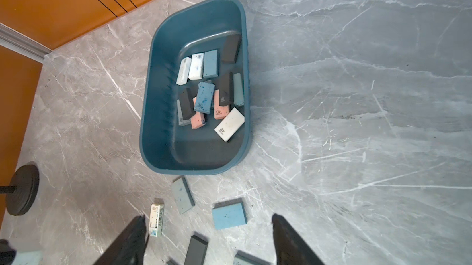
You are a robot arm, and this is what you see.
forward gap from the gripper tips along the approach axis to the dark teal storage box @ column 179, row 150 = 8 in.
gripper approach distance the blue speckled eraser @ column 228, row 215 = 4 in.
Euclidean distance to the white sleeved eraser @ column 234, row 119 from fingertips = 8 in.
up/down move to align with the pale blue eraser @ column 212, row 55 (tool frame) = 1 in up.
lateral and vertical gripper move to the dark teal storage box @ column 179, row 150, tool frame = 2 in left, 4 in down.
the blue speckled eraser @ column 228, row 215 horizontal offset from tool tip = 1 in right.
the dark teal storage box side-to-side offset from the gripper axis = 2 in left.
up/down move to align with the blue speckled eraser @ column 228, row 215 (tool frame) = 5 in down.
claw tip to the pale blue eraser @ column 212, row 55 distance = 11 in.
